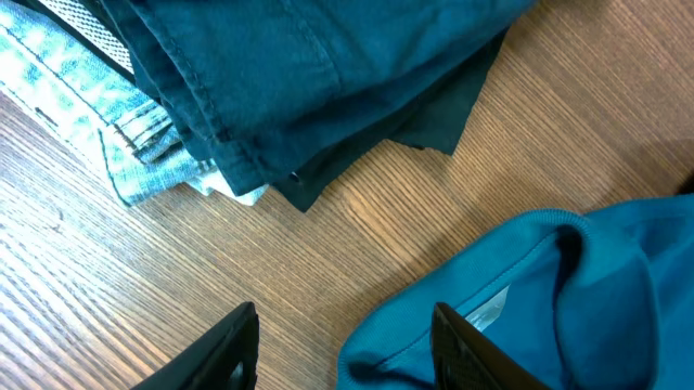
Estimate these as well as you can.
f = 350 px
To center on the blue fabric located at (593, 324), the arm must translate right.
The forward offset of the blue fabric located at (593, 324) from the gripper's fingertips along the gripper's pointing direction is 7 cm.
